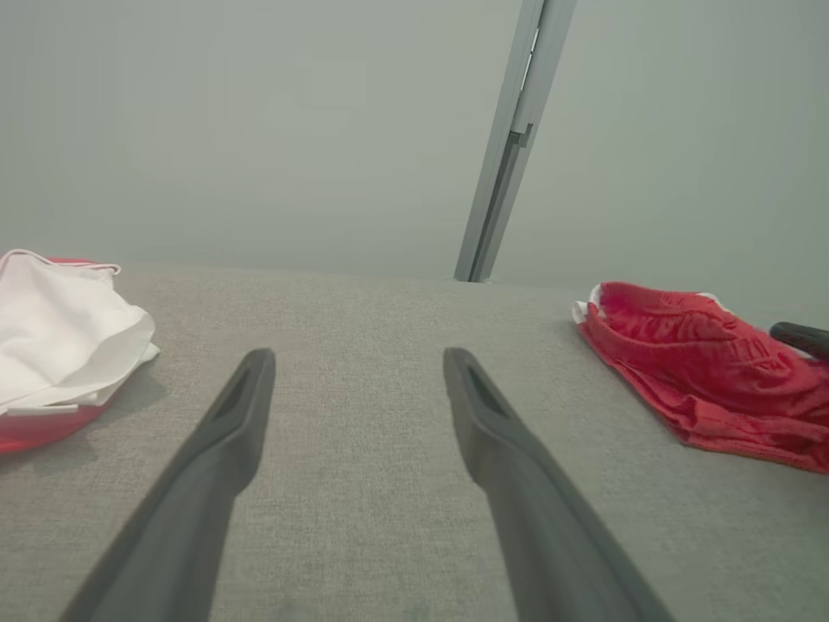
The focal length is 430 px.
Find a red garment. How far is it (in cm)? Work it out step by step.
Position in the image: (721, 371)
Edges: (701, 448), (767, 335)
Apparent size = √((767 - 701)² + (448 - 335)²) = 131 px
Actual size ≈ 7.7 cm
Depth = focal length × actual size / apparent size = 430 × 7.7 / 131 = 25.3 cm
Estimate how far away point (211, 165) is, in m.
0.61
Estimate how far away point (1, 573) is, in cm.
15.4
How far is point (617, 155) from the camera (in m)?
0.66
